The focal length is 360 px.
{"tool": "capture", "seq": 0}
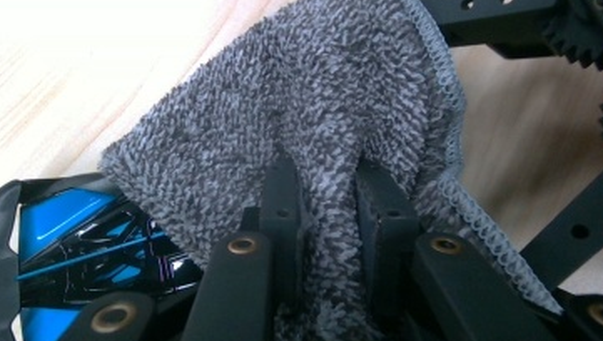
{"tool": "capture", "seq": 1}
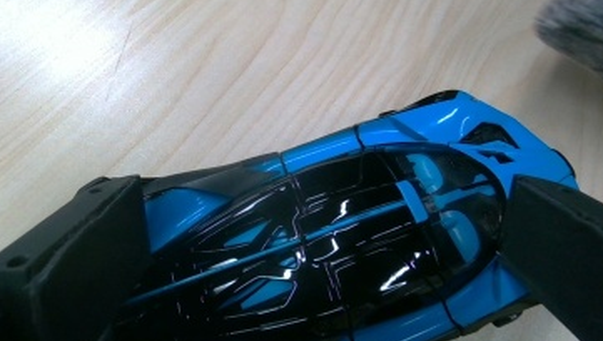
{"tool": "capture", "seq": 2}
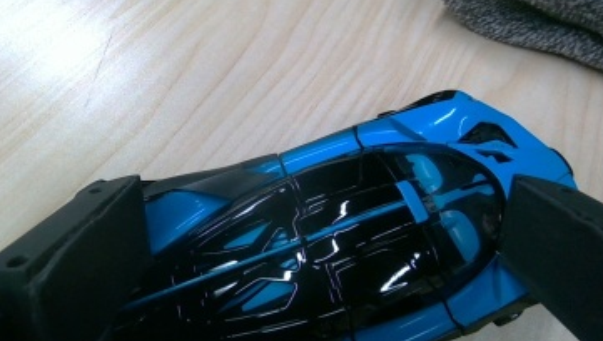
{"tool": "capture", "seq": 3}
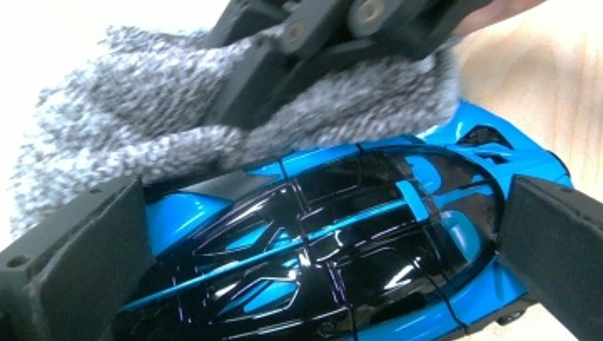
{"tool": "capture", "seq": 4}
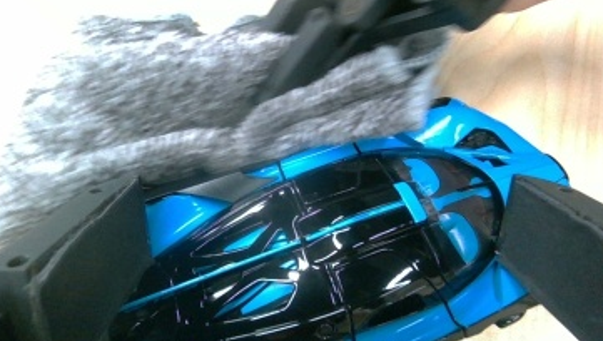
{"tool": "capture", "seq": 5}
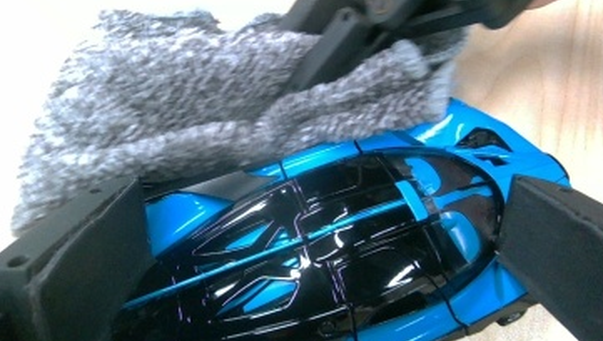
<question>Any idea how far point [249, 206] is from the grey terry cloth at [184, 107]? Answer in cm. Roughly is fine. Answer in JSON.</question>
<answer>{"estimate_cm": 4}</answer>
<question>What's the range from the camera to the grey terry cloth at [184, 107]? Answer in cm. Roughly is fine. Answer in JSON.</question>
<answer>{"estimate_cm": 10}</answer>
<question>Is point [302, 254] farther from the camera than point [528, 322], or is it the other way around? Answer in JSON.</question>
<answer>{"estimate": "point [528, 322]"}</answer>
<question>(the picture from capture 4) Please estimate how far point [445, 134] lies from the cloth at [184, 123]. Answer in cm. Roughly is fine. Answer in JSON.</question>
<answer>{"estimate_cm": 8}</answer>
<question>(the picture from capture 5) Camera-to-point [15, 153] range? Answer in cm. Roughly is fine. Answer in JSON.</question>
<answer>{"estimate_cm": 14}</answer>
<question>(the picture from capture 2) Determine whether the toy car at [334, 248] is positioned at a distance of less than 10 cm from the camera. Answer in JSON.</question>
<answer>{"estimate": true}</answer>
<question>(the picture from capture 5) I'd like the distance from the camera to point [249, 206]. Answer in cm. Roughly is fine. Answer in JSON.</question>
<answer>{"estimate_cm": 10}</answer>
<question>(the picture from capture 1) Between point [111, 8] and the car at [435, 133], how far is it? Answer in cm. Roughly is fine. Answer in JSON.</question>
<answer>{"estimate_cm": 16}</answer>
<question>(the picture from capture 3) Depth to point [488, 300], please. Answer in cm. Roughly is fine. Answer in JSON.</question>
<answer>{"estimate_cm": 9}</answer>
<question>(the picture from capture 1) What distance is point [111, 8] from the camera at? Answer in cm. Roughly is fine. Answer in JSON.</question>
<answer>{"estimate_cm": 17}</answer>
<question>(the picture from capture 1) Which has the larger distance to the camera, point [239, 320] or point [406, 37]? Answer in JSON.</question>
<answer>{"estimate": "point [406, 37]"}</answer>
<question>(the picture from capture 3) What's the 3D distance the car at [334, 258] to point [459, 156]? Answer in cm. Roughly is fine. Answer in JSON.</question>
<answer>{"estimate_cm": 5}</answer>
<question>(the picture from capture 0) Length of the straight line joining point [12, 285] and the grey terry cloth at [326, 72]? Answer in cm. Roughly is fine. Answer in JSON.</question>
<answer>{"estimate_cm": 12}</answer>
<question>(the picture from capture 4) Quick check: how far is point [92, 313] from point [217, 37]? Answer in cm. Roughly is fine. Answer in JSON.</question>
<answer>{"estimate_cm": 8}</answer>
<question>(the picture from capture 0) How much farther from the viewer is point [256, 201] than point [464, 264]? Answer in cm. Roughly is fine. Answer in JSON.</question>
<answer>{"estimate_cm": 3}</answer>
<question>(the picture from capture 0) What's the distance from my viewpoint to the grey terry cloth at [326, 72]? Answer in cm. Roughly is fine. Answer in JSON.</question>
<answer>{"estimate_cm": 9}</answer>
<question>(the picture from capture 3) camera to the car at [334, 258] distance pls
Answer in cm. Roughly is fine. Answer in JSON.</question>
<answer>{"estimate_cm": 9}</answer>
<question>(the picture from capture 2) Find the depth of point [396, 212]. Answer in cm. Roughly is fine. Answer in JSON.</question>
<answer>{"estimate_cm": 9}</answer>
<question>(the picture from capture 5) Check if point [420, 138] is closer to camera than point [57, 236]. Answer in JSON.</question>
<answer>{"estimate": false}</answer>
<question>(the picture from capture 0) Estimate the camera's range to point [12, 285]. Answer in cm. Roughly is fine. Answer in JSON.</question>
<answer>{"estimate_cm": 11}</answer>
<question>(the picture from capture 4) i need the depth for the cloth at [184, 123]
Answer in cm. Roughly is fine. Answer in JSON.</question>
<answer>{"estimate_cm": 11}</answer>
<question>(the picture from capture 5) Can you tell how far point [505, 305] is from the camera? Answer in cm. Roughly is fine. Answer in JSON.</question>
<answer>{"estimate_cm": 9}</answer>
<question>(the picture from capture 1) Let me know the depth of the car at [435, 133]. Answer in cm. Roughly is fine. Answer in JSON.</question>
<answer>{"estimate_cm": 11}</answer>
